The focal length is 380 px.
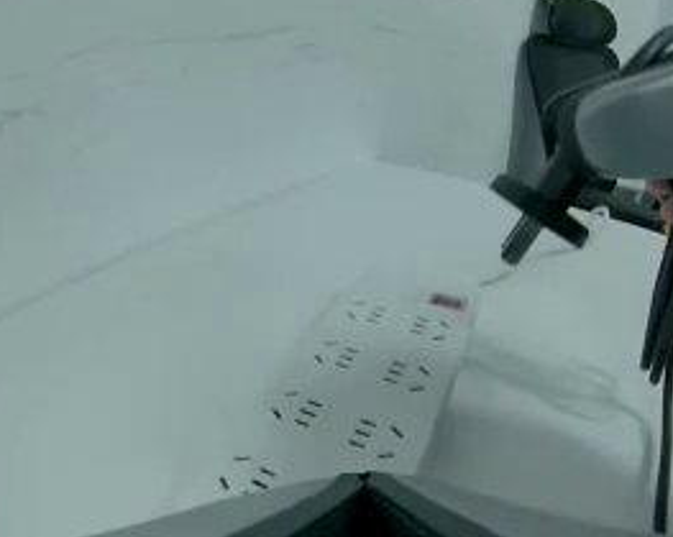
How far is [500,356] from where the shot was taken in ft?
0.791

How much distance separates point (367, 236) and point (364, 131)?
27.8cm

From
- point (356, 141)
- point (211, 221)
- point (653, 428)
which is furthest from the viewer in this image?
point (356, 141)

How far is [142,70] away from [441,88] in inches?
22.65

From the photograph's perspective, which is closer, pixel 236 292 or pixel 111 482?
pixel 111 482

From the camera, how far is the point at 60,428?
206 millimetres

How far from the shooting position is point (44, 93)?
28.7 cm

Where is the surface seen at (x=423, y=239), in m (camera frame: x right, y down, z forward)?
(0.089, -0.031, 0.387)

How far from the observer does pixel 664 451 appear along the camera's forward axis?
0.162m

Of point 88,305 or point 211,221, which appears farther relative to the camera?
point 211,221

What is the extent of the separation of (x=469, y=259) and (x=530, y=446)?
199 mm

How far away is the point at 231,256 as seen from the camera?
0.374m

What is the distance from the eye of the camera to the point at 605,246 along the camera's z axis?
0.365 metres

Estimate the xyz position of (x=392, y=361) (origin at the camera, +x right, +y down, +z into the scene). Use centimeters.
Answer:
(3.1, 5.2, 20.7)

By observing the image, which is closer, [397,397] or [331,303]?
[397,397]

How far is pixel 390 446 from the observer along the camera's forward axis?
163 millimetres

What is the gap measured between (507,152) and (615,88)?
114.9 centimetres

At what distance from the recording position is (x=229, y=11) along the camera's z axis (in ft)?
1.252

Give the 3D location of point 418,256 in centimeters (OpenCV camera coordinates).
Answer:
(7.7, -1.1, 35.6)

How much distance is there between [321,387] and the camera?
19.5 centimetres

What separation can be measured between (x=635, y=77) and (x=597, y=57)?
4.783ft

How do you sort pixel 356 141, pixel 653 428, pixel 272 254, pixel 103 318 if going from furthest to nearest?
pixel 356 141 > pixel 272 254 > pixel 103 318 > pixel 653 428

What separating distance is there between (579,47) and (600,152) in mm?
1361
